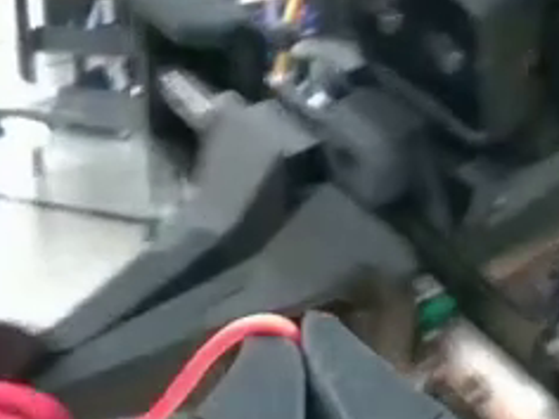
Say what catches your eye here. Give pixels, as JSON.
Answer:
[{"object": "red wire", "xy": [259, 325]}]

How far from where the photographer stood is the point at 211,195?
17.6 cm

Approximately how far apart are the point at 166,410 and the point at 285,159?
0.199 feet

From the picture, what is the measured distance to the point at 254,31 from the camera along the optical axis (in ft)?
0.696

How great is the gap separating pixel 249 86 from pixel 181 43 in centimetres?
2.2

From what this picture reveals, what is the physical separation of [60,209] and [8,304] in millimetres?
949

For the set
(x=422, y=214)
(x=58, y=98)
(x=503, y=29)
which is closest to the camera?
(x=503, y=29)

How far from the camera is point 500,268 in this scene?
181 mm

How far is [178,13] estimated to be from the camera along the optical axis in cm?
21.4

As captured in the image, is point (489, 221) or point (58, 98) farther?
point (58, 98)

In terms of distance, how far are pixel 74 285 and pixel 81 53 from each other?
1430 mm

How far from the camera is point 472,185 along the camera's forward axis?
164 mm

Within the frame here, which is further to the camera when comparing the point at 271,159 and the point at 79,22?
the point at 79,22

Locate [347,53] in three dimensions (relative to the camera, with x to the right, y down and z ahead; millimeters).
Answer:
(16, -37, 184)

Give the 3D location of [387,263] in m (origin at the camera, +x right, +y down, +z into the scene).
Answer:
(0.022, 0.011, 0.159)

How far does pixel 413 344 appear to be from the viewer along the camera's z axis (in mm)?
162

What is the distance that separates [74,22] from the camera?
3.765m

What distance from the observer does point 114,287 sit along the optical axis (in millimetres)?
168
